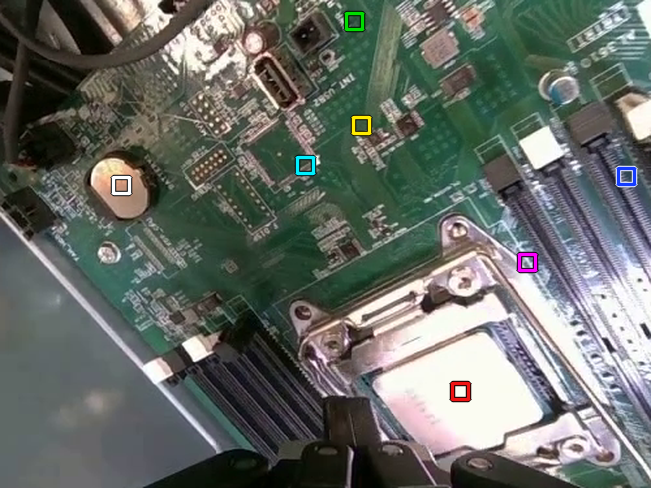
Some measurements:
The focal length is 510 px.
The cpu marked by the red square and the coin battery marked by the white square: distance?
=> Approximately 5 inches.
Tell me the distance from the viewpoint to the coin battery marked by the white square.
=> Depth: 6 inches.
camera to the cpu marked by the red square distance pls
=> Looks like 6 inches.
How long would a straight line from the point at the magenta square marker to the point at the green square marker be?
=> Around 3 inches, point to point.
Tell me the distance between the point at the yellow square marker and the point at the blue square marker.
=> Looks like 3 inches.
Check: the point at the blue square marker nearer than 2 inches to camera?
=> No
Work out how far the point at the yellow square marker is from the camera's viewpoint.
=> 5 inches or so.
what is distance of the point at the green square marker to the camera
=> The camera is 5 inches from the point at the green square marker.
